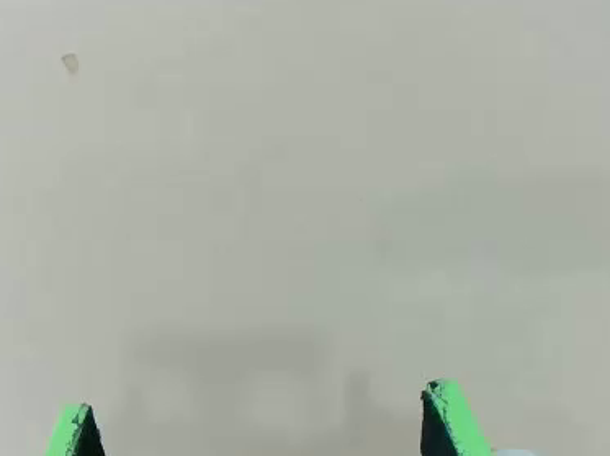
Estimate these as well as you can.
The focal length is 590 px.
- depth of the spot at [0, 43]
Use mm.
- approximately 284 mm
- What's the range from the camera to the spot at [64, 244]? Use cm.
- approximately 26.3 cm
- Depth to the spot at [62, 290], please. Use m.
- approximately 0.260 m
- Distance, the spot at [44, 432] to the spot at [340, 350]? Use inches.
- approximately 5.7 in
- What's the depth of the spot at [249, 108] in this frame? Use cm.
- approximately 26.8 cm
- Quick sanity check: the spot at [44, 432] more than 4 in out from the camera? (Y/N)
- Y
